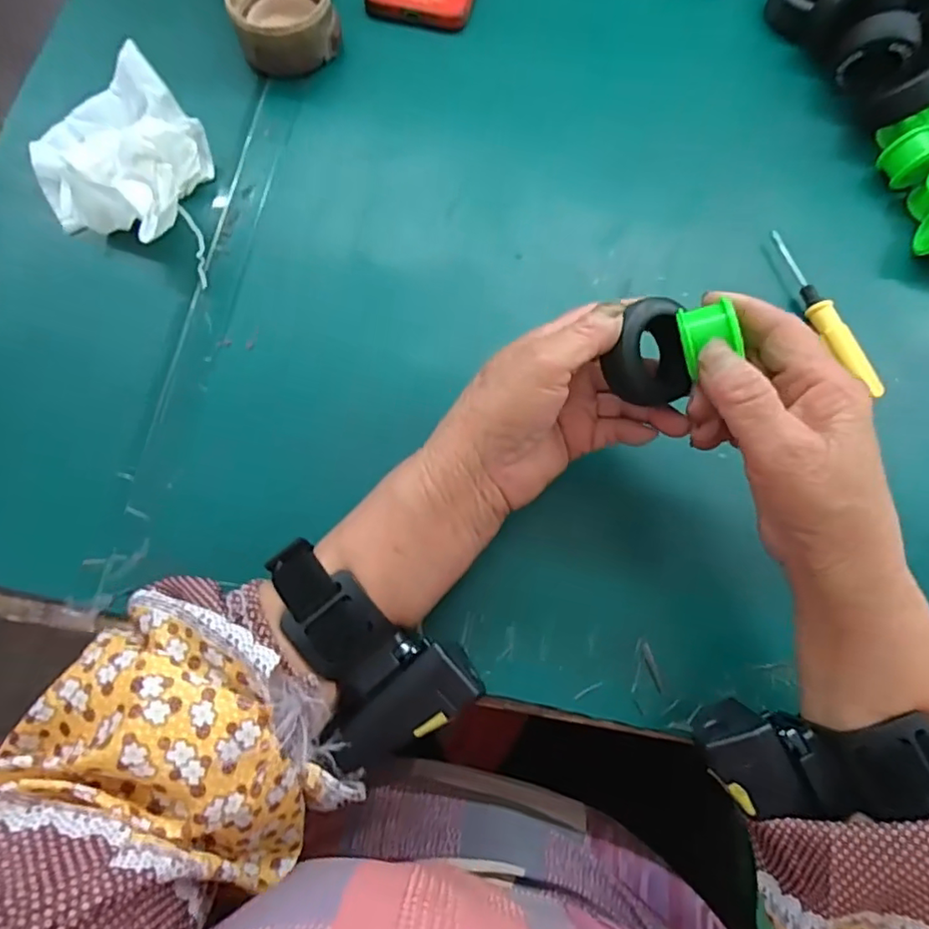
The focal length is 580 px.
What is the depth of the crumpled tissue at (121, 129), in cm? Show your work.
Edge pixels: (178, 102), (62, 228)
True size ≈ 10.8 cm
Size in the image = √((178 - 62)² + (228 - 102)²) = 171 px
Distance = focal length × true size / size in the image = 580 × 10.8 / 171 = 36.6 cm
